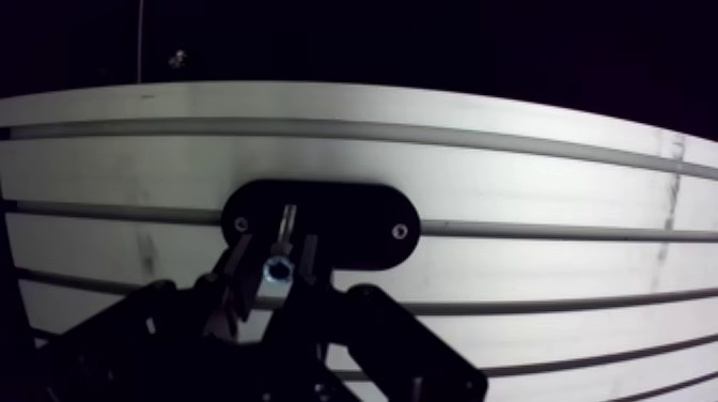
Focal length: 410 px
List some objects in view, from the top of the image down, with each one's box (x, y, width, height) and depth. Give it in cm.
silver metal bolt: [169, 49, 19, 20]; 19.4 cm
black oval plate: [221, 180, 200, 90]; 20.9 cm
silver metal bolt: [392, 223, 16, 16]; 21.0 cm
silver metal bolt: [263, 256, 32, 27]; 16.9 cm

